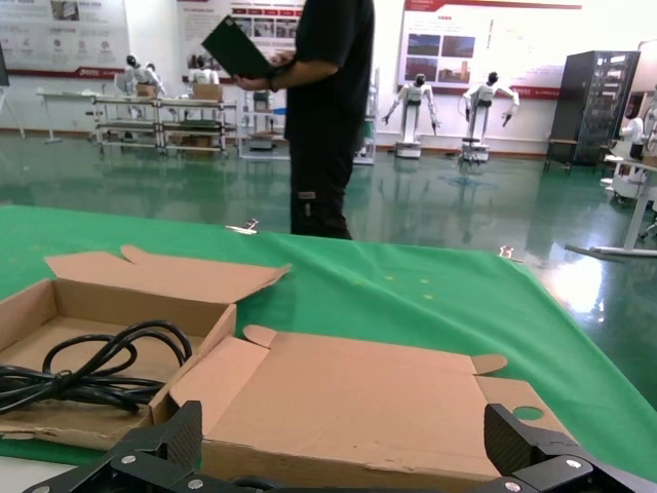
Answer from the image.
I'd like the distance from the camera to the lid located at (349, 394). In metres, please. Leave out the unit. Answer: 0.39
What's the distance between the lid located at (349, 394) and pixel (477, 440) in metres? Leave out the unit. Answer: 0.12
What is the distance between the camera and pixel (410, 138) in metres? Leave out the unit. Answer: 5.89
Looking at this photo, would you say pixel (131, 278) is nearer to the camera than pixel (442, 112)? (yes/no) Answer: Yes
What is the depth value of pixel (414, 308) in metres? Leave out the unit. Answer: 0.59
